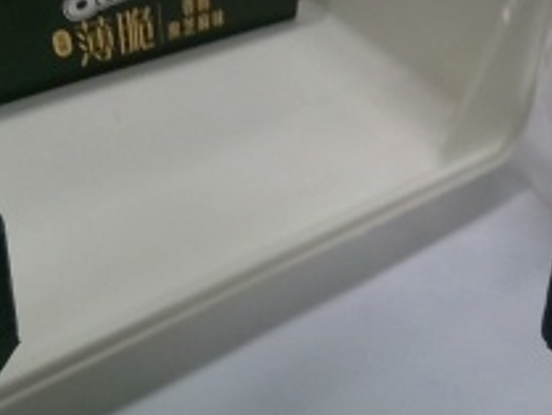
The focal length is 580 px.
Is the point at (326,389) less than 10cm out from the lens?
No
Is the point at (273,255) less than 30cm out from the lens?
Yes
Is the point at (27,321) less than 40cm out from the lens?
Yes
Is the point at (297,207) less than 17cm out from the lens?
No
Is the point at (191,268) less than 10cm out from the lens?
No
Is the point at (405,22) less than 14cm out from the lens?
No
